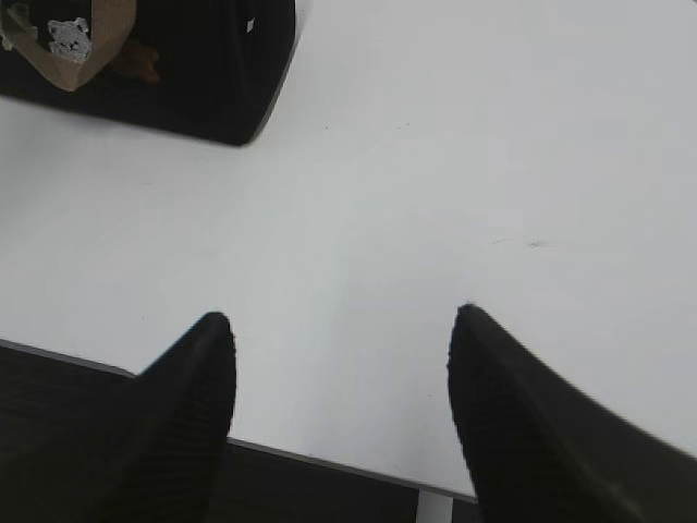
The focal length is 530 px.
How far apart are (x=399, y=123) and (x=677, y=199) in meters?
0.23

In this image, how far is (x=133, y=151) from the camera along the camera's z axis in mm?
416

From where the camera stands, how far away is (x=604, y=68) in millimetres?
512

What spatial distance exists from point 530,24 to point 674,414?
0.39 m

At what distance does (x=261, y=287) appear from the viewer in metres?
0.36

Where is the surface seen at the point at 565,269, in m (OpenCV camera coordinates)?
(0.154, 0.020, 0.384)

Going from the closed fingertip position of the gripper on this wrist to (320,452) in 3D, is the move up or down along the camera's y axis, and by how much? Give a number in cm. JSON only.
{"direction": "down", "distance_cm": 9.4}

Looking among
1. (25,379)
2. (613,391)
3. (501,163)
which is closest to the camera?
(613,391)

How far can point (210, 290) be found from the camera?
355 mm

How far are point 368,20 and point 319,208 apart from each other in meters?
0.24

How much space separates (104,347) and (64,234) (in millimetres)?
93

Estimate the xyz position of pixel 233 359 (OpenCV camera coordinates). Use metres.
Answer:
(-0.026, 0.026, 0.117)

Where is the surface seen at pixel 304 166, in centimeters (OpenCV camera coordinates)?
(-3.7, -6.0, 42.1)

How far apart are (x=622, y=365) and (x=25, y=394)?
3.915 feet

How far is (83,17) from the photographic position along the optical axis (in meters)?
0.36

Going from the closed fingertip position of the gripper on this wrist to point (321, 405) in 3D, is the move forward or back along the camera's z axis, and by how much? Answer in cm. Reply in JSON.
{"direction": "forward", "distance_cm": 19.7}

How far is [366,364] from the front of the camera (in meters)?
0.34

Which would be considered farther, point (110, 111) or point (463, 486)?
point (110, 111)

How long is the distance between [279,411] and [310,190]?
0.17 metres

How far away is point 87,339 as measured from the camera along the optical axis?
33.1cm

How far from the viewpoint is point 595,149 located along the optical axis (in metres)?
0.45

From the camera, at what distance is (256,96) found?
0.42 m

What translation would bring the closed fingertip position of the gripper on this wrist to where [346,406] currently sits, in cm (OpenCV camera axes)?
(-0.1, 7.3, 19.8)

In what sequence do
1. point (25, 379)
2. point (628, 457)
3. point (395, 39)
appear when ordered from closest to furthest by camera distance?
point (628, 457), point (395, 39), point (25, 379)

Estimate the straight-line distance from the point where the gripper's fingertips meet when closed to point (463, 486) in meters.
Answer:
0.22

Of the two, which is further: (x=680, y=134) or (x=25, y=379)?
(x=25, y=379)

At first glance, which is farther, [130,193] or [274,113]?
[274,113]
